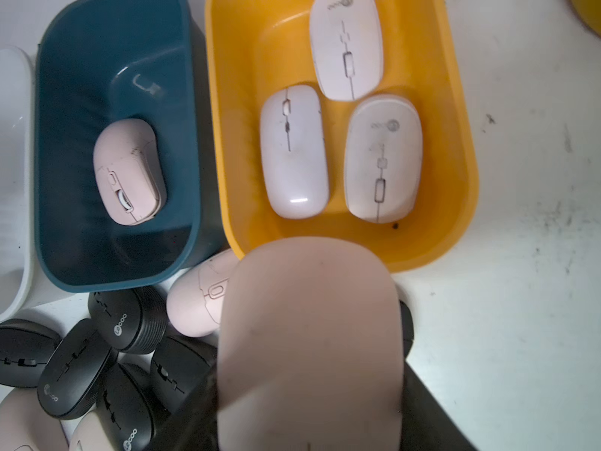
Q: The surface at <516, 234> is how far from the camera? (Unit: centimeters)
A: 18.8 centimeters
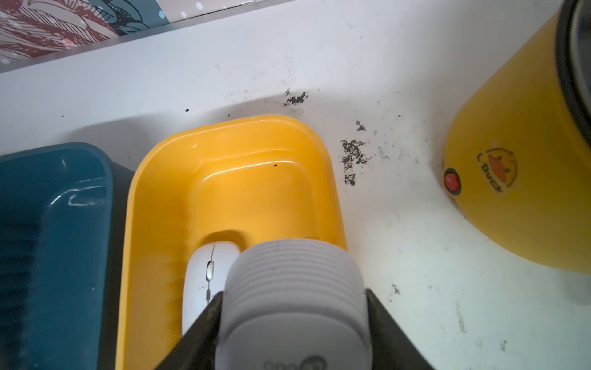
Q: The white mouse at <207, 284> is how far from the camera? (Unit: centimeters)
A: 18.0 centimeters
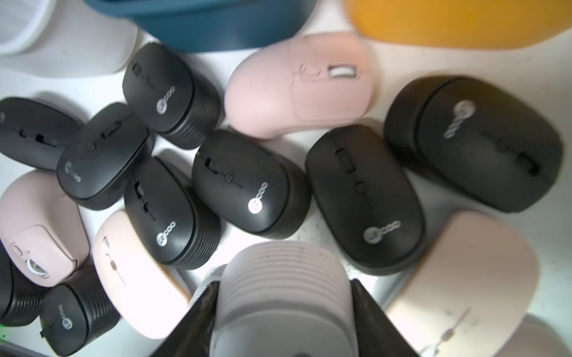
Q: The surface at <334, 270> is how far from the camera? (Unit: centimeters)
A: 8.0 centimeters
